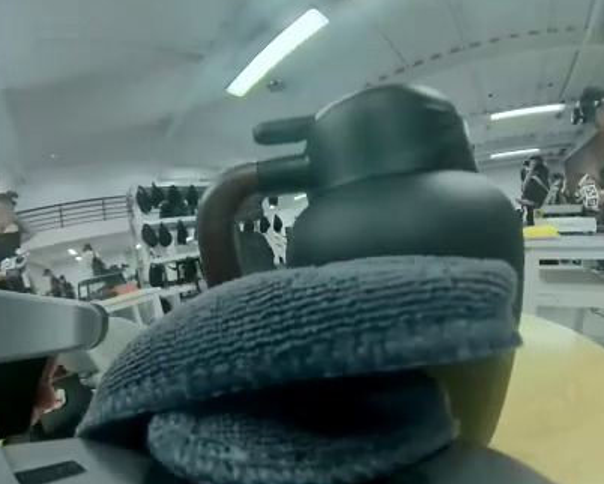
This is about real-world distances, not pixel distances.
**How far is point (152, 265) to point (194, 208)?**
0.90 metres.

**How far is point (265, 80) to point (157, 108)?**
1.38 metres.

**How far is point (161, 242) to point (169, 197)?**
0.54 metres.

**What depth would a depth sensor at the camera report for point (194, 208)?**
2.71 metres.

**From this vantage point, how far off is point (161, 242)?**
2.26 metres.

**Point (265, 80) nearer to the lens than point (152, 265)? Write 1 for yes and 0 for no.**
0

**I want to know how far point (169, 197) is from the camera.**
2.42 metres.

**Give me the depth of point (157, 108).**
2.47 metres.

